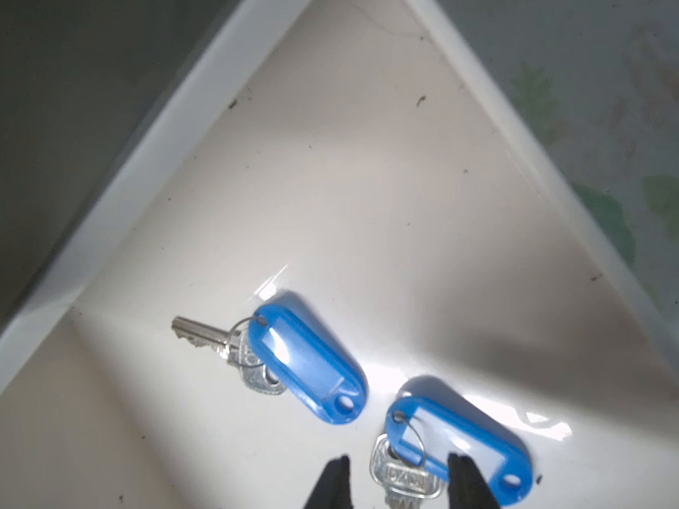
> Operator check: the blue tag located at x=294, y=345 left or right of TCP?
left
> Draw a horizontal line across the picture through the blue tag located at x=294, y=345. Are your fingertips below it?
yes
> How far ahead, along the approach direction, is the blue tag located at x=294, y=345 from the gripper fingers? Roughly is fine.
about 5 centimeters
